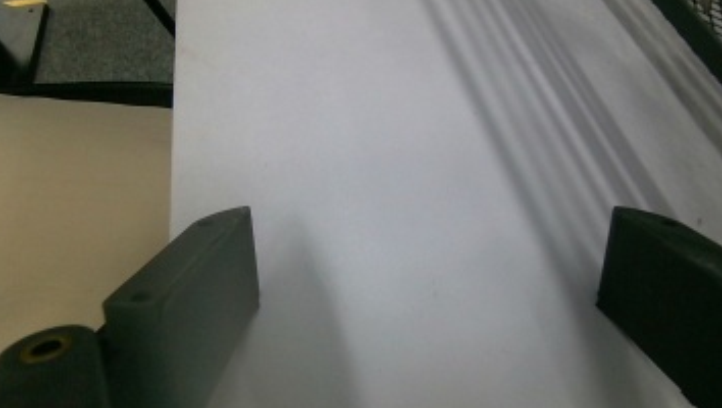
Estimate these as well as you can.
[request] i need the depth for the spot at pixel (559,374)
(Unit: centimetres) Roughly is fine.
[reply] 9
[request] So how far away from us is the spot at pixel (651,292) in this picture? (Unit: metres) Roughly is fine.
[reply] 0.07
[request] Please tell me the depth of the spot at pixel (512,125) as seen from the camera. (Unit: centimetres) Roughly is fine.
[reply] 12
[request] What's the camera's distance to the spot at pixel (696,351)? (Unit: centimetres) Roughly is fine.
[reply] 6
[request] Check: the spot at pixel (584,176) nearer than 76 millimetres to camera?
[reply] No.
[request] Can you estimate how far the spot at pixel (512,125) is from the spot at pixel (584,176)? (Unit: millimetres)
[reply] 24
